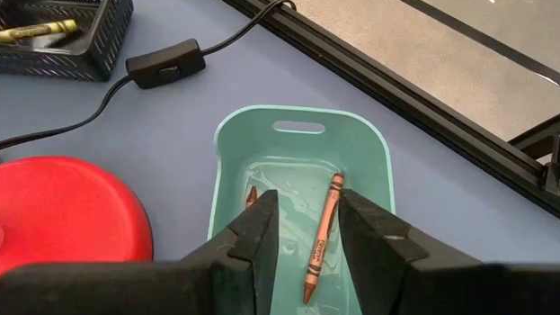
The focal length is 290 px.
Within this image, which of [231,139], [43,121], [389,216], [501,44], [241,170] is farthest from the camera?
[501,44]

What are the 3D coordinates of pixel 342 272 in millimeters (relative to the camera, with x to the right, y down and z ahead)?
(43, 79, 200)

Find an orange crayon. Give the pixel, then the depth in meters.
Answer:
[321,236], 0.203 meters

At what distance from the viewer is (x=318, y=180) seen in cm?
22.3

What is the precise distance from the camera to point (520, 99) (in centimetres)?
123.6

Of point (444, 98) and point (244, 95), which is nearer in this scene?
point (244, 95)

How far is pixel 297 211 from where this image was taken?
21.5cm

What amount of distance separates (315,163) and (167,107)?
134 millimetres

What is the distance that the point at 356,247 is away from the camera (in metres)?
0.086

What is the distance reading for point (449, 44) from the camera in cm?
133.5

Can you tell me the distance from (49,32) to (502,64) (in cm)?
163.2

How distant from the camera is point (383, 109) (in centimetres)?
25.3

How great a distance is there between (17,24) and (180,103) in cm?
17.9

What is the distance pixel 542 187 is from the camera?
20.9 cm

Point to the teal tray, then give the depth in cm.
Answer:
(367, 145), 18.6 cm

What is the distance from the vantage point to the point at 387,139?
0.795ft

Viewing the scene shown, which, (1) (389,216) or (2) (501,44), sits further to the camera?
(2) (501,44)

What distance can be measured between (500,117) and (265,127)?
1.368 metres

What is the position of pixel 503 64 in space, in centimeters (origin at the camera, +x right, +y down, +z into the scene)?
(101.4, -42.2, 130.5)
